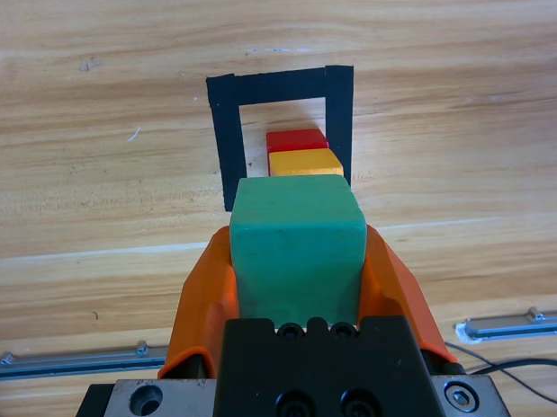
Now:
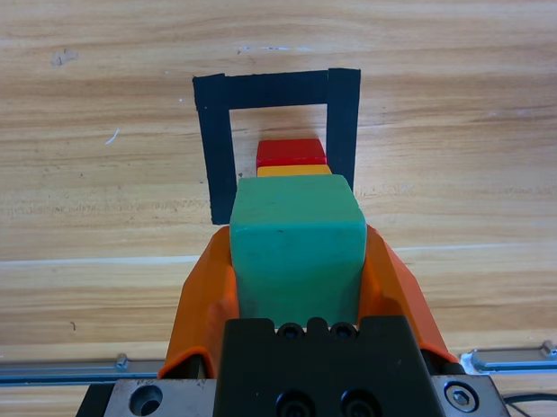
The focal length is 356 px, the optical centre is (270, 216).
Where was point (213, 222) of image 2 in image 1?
[226, 209]
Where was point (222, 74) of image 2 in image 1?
[232, 74]
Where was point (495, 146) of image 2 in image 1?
[474, 129]
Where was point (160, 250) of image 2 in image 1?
[177, 238]
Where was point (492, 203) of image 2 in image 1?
[475, 181]
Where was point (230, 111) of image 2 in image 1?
[240, 107]
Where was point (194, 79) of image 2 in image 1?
[207, 79]
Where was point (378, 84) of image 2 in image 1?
[369, 78]
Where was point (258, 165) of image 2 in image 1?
[267, 154]
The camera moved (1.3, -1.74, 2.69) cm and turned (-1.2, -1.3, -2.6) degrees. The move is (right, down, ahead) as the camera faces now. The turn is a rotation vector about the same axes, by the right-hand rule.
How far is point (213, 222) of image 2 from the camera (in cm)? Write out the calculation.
Same point in image 1: (226, 209)
Lens distortion: small
Corrected for the turn = (226, 209) rotated by (1.2, 1.3, 2.6) degrees = (235, 200)
Shift in x = 235 − 213 = 22 px
Pixels from centre = 235 − 270 = -35 px
Depth = (focal length × move right − pixels from centre × move ahead) ÷ shift = (356 × 1.3 − (-35) × 2.69) ÷ 22 = (462.8 − (-94.15)) ÷ 22 = 556.95 ÷ 22 = 25.3 cm
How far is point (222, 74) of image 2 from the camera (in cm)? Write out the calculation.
Same point in image 1: (232, 74)
Lens distortion: small
Corrected for the turn = (232, 74) rotated by (1.2, 1.3, 2.6) degrees = (247, 64)
Shift in x = 247 − 222 = 25 px
Pixels from centre = 247 − 270 = -23 px
Depth = (focal length × move right − pixels from centre × move ahead) ÷ shift = (356 × 1.3 − (-23) × 2.69) ÷ 25 = (462.8 − (-61.87)) ÷ 25 = 524.67 ÷ 25 = 21.0 cm
